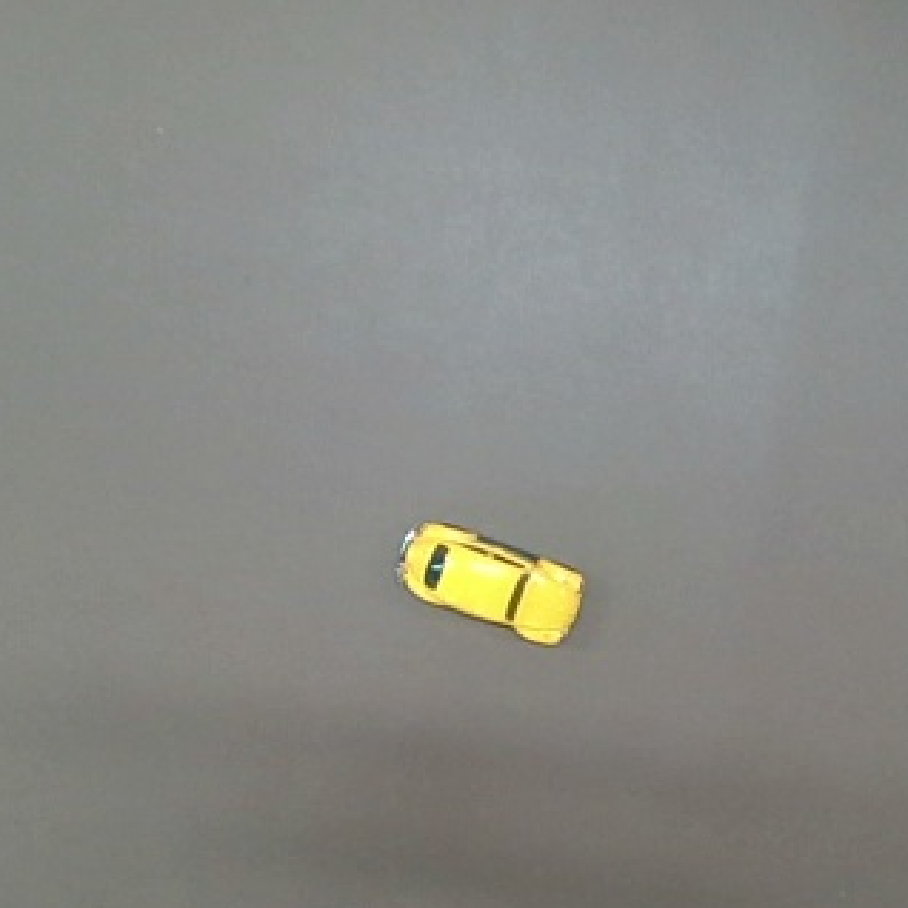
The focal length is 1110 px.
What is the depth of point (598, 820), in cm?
68.3
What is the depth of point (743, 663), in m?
0.671
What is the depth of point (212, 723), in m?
0.680
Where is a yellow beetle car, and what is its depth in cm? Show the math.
Position in the image: (463, 572)
Opposite edges: (404, 549), (574, 613)
Span in the image = sqrt((574 - 404)**2 + (613 - 549)**2) = 182 px
Actual span ~ 10.6 cm
Distance = focal length * actual span / span in the image = 1110 * 10.6 / 182 = 64.6 cm
